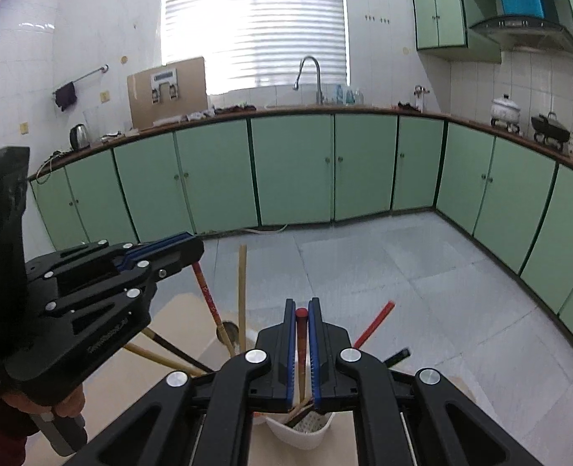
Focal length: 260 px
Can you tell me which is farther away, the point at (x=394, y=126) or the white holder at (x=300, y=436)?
the point at (x=394, y=126)
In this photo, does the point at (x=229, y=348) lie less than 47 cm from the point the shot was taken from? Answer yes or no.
yes
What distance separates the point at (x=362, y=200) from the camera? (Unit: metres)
1.683 m
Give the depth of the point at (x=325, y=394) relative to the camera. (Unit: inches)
2.5 in
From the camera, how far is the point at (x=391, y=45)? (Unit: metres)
1.633 m
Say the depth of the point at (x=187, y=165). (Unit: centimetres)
140.8 cm
